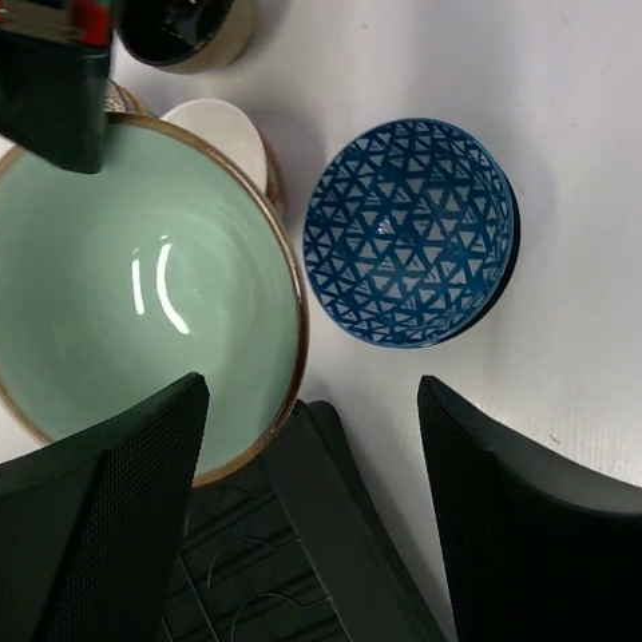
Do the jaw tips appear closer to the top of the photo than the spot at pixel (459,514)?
yes

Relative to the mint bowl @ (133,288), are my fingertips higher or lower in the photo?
lower

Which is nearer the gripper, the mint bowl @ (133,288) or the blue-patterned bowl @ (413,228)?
mint bowl

